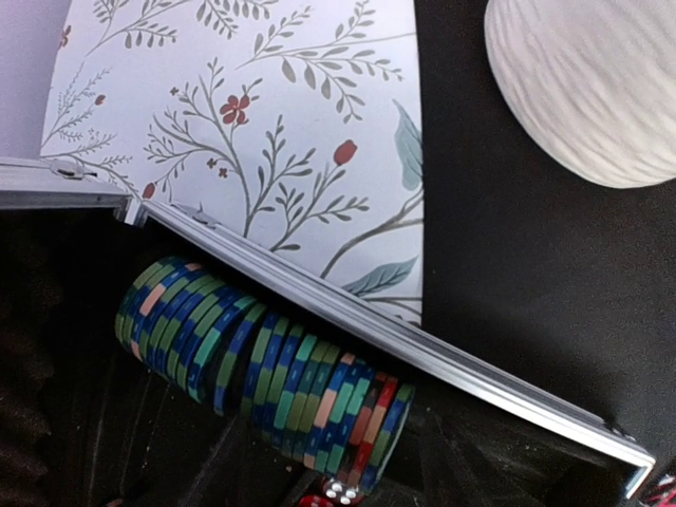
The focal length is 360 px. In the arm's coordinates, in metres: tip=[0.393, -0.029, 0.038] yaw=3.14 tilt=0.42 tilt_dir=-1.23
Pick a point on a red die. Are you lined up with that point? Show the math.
Red die: pixel (330, 494)
Where the gripper would land: (336, 431)
Gap right in the picture: about -0.004 m
Gap up in the picture: about -0.039 m
Picture right, in the arm's axes = (cos(yaw), sin(yaw)) = (cos(3.14), sin(3.14)) = (-1.000, 0.002)
Picture up, in the arm's axes = (-sin(yaw), cos(yaw)) = (-0.002, -1.000)
Move = gap right * picture right + gap up * picture up = -0.004 * (-1.000, 0.002) + (-0.039) * (-0.002, -1.000) = (0.004, 0.039) m
Target = tip + move = (0.393, -0.029) + (0.004, 0.039) = (0.397, 0.010) m
Length of the move = sqrt(0.004^2 + 0.039^2) = 0.039 m
Lined up (within 0.02 m)? 0.039 >= 0.02, so no
